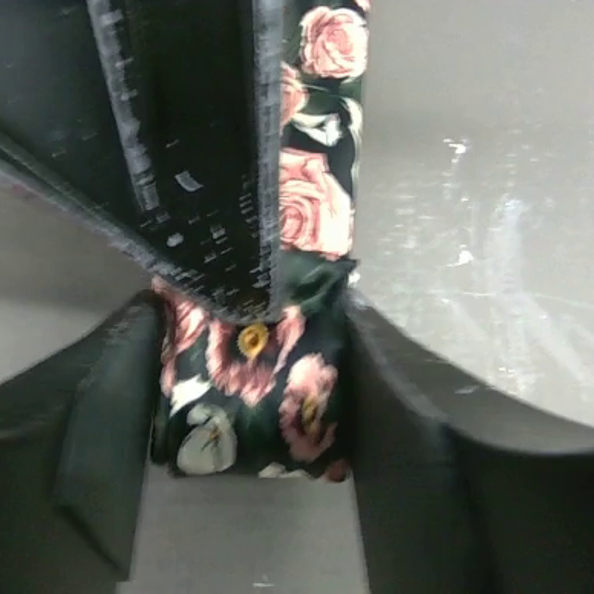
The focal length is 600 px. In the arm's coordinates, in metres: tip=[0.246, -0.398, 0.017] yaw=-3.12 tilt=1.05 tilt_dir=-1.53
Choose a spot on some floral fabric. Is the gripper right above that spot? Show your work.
Floral fabric: at (253, 403)
Going straight down, the gripper lands at: (245, 304)
Offset right in the picture ≈ 0.003 m
Offset up in the picture ≈ -0.021 m
Picture right, in the arm's axes = (cos(yaw), sin(yaw)) = (cos(-3.12), sin(-3.12)) = (-1.000, -0.022)
Picture up, in the arm's axes = (-sin(yaw), cos(yaw)) = (0.022, -1.000)
Move = offset right × picture right + offset up × picture up = 0.003 × (-1.000, -0.022) + (-0.021) × (0.022, -1.000) = (-0.003, 0.021) m
New position = tip + move = (0.246, -0.398) + (-0.003, 0.021) = (0.243, -0.377) m
Distance to move = √((-0.003)² + 0.021²) = 0.021 m
Lined up (within 0.02 m)? 0.021 ≥ 0.02, so no
